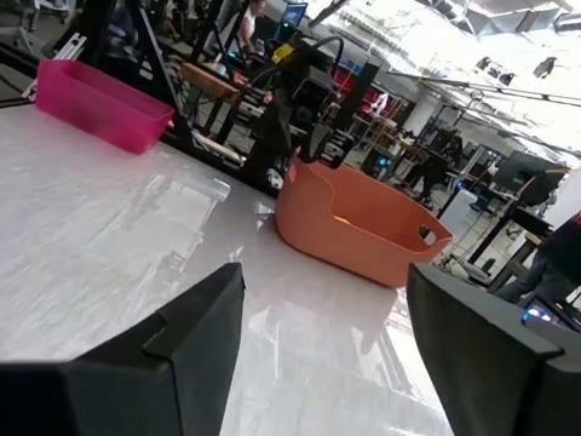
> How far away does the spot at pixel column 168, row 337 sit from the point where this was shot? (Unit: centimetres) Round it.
The spot at pixel column 168, row 337 sits about 7 centimetres away.
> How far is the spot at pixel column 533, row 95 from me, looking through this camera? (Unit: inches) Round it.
It's 170 inches away.
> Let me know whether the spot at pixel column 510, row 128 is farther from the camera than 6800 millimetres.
No.
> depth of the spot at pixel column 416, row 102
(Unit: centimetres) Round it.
Somewhere near 455 centimetres.
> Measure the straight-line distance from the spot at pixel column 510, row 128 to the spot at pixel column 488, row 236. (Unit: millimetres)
Roughly 1463 millimetres in a straight line.
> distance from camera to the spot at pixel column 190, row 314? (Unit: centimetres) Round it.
Roughly 7 centimetres.
